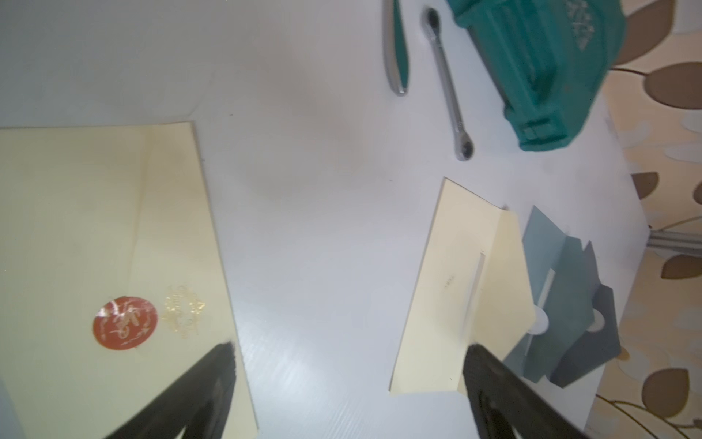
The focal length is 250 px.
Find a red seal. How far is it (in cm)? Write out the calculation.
Location: (125, 321)
Edge pixels: (117, 298), (133, 347)
Apparent size = sqrt((133 - 117)^2 + (347 - 298)^2) = 52 px
Real size ≈ 3.2 cm
Distance = focal length * real size / apparent size = 250 * 3.2 / 52 = 15.4 cm
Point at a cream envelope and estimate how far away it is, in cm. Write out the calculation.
Location: (471, 300)
Edge pixels: (452, 390), (499, 209)
Apparent size = sqrt((499 - 452)^2 + (390 - 209)^2) = 187 px
Real size ≈ 21.9 cm
Distance = focal length * real size / apparent size = 250 * 21.9 / 187 = 29.3 cm
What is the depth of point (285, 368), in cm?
20.1
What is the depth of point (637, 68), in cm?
38.9
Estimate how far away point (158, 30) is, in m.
0.149
